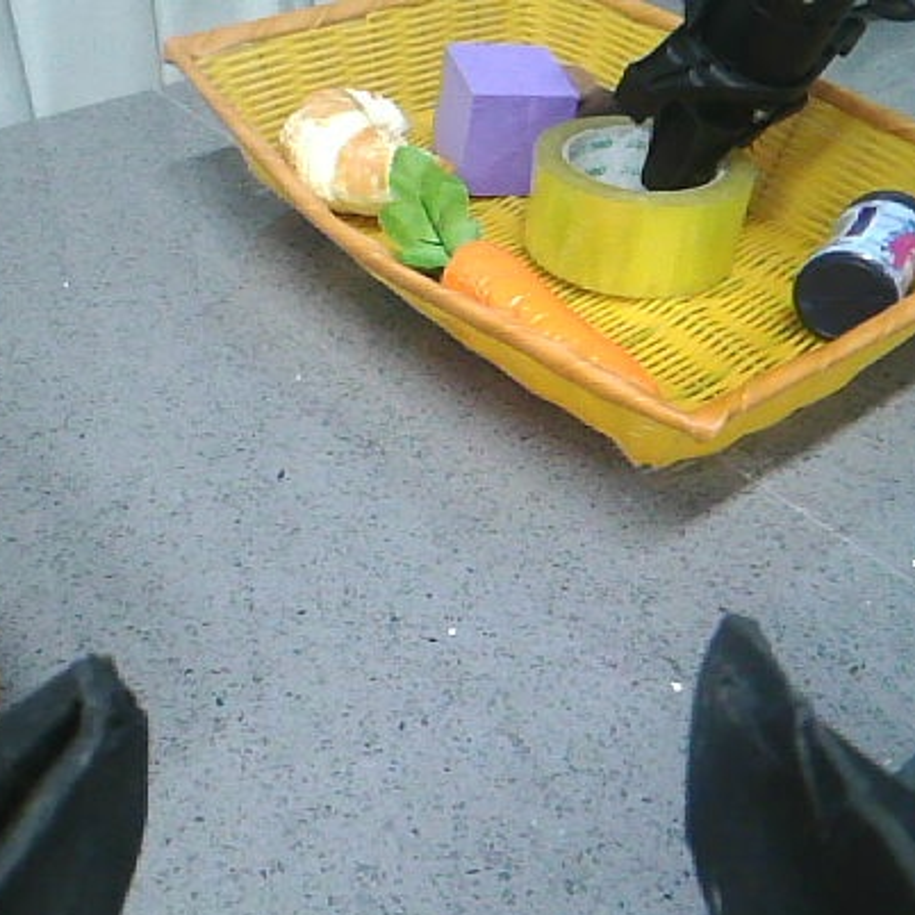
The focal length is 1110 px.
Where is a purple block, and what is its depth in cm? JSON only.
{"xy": [501, 92], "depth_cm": 58.2}
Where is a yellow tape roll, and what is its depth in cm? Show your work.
Location: (613, 237)
Opposite edges: (533, 182), (737, 240)
Size in the image = sqrt((737 - 533)**2 + (240 - 182)**2) = 212 px
Actual size ~ 10.4 cm
Depth = focal length * actual size / size in the image = 1110 * 10.4 / 212 = 54.5 cm
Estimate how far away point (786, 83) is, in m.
0.52
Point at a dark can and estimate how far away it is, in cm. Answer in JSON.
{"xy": [881, 249], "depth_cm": 50.2}
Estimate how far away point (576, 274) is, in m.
0.55
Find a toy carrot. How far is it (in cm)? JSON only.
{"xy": [431, 226], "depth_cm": 53.7}
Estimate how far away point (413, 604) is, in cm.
41.0
